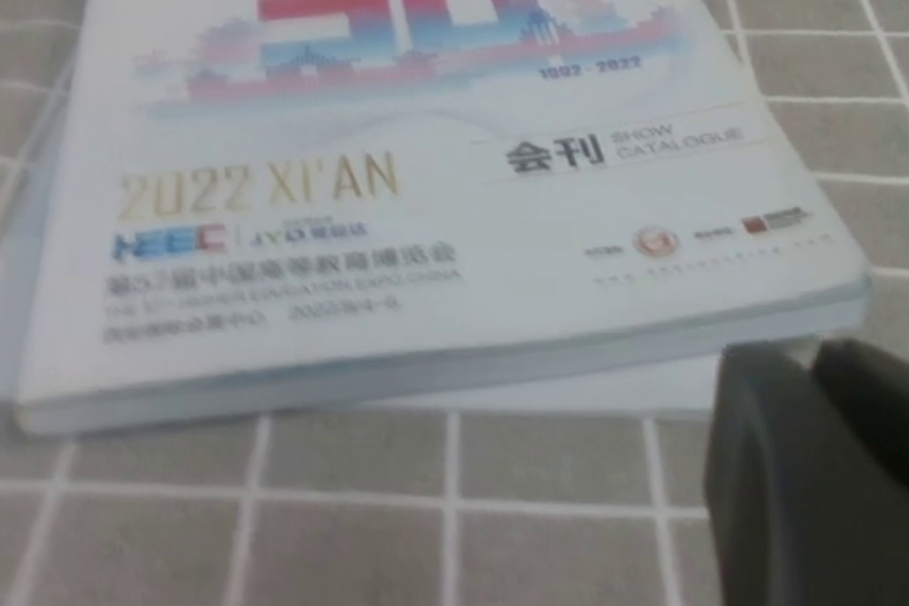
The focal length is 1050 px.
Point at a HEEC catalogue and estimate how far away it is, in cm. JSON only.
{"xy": [424, 100], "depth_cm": 33.0}
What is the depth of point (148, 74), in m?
0.347
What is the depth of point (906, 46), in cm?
36.6
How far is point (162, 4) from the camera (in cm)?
37.5
